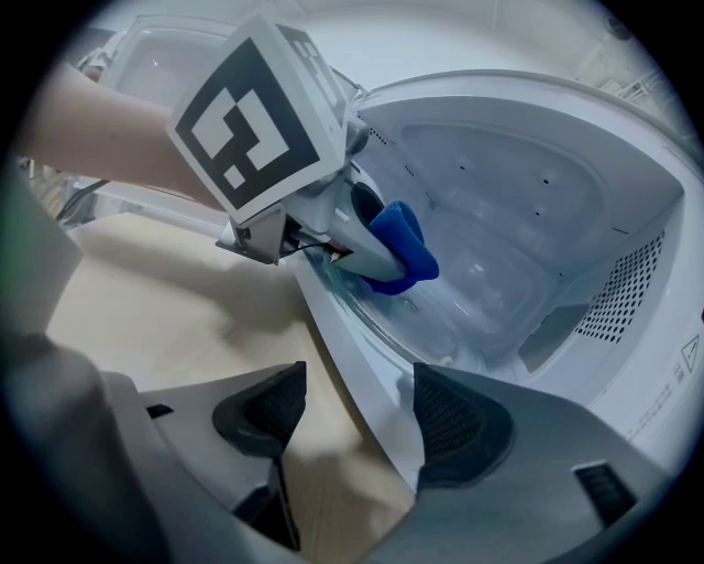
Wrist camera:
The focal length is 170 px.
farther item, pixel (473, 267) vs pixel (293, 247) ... pixel (473, 267)
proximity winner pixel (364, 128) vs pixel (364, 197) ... pixel (364, 128)
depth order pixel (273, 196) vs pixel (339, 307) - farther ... pixel (339, 307)
